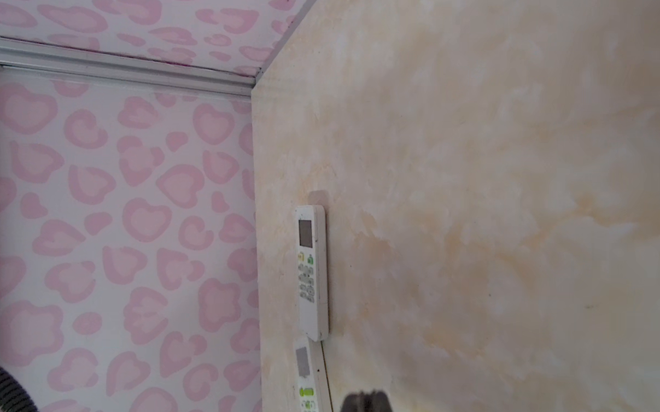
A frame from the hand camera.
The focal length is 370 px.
Looking through the camera, the point at (x=378, y=51) is about 0.289 metres away.
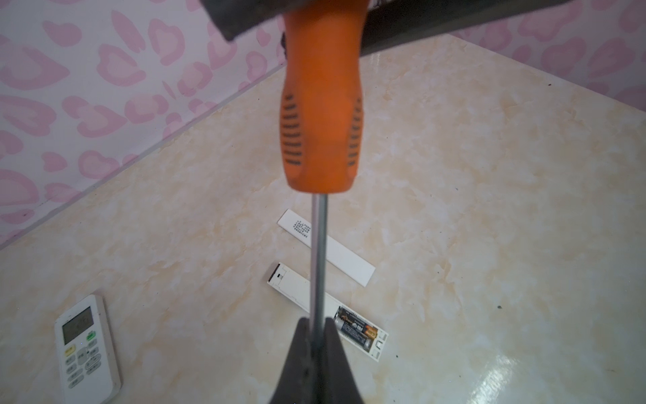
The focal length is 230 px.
Looking through the camera, the point at (x=108, y=388) is about 0.260 metres away.
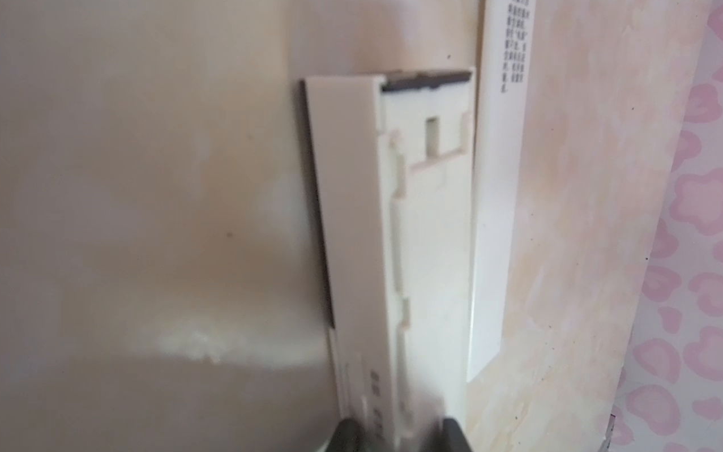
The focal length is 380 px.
Looking through the camera, the point at (x=425, y=52) is about 0.096 metres away.
